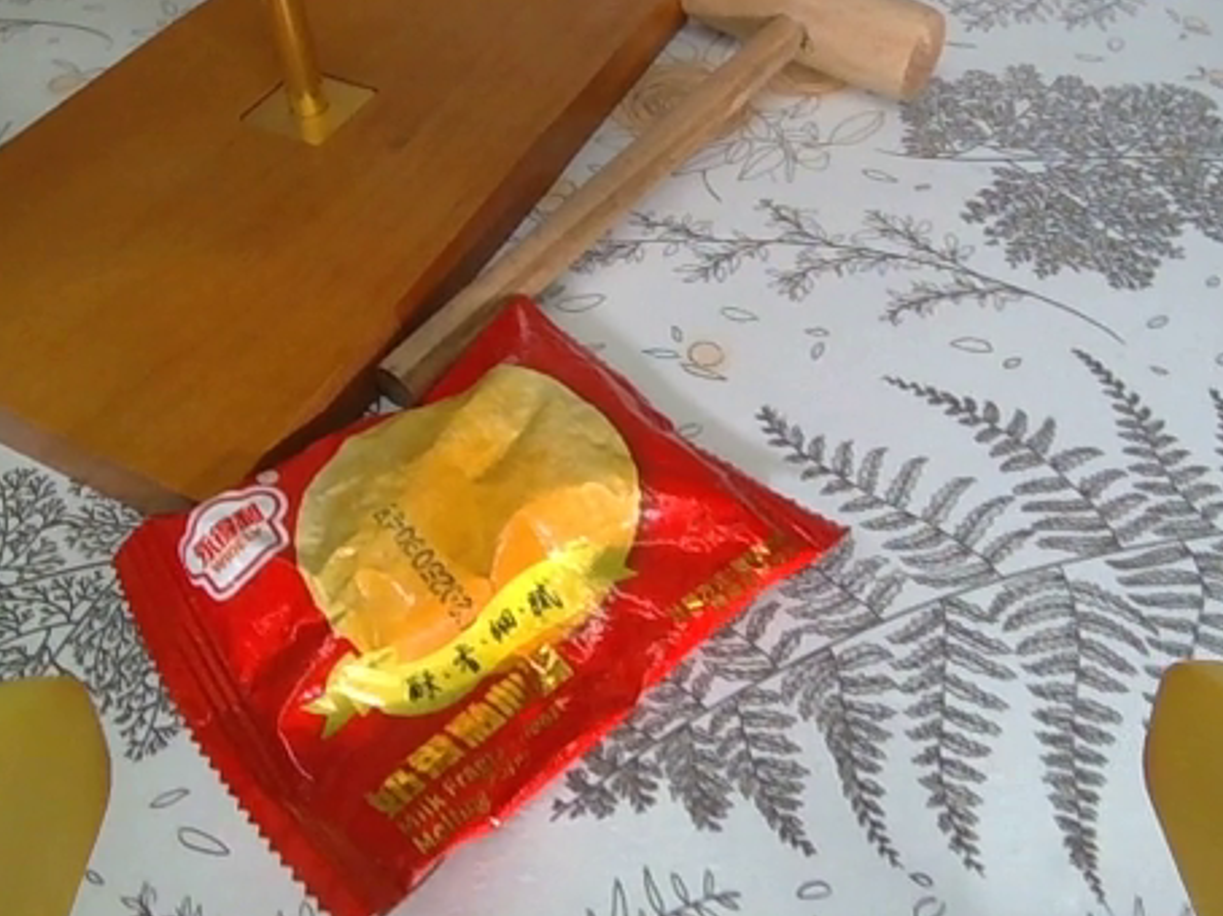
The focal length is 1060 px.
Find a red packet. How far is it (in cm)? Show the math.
Position in the image: (405, 623)
Endpoints: (211, 760), (653, 411)
Size in pixels = sqrt((653 - 211)**2 + (760 - 411)**2) = 563 px
Real size ~ 9.5 cm
Depth = focal length * real size / size in pixels = 1060 * 9.5 / 563 = 17.9 cm
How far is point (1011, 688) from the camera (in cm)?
17.9
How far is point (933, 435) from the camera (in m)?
0.22
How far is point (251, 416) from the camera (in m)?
0.20
